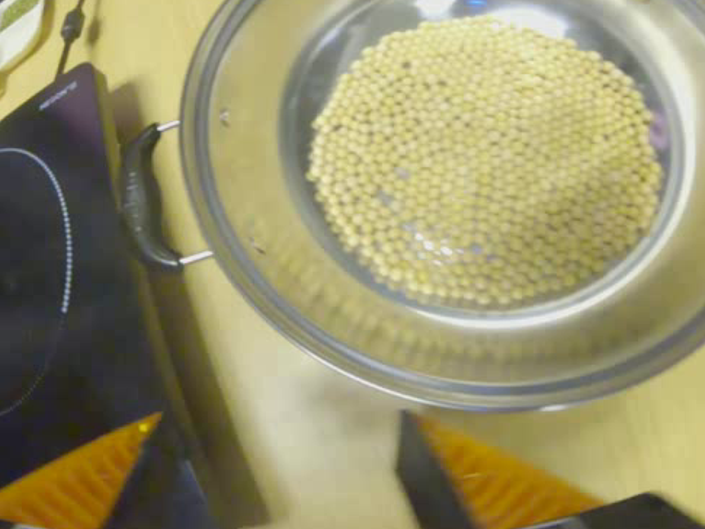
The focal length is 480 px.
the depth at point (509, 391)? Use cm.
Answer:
16.7 cm.
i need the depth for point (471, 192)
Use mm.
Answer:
237 mm.
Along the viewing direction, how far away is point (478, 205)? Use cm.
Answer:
23.5 cm.
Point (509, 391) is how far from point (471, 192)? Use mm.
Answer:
120 mm.
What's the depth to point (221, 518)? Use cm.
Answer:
18.9 cm.
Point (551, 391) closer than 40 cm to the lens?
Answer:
Yep.
